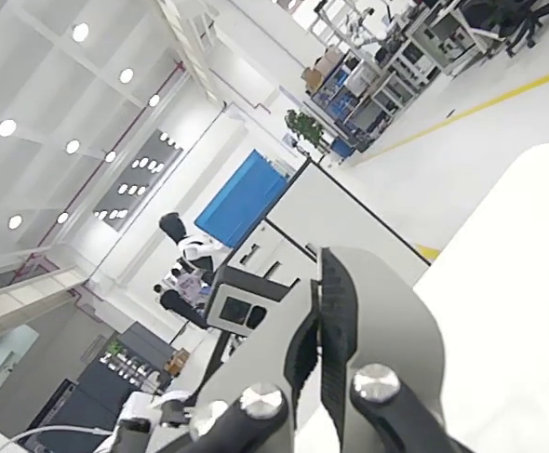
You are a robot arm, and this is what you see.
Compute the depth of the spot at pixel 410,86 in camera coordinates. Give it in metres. around 5.834 metres
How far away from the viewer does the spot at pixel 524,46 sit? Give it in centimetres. around 369.2 centimetres
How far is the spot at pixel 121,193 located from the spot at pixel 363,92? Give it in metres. around 3.463 metres
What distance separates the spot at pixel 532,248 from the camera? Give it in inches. around 16.4 inches
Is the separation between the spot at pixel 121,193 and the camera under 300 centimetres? nope
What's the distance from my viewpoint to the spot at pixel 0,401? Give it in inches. around 209.3 inches
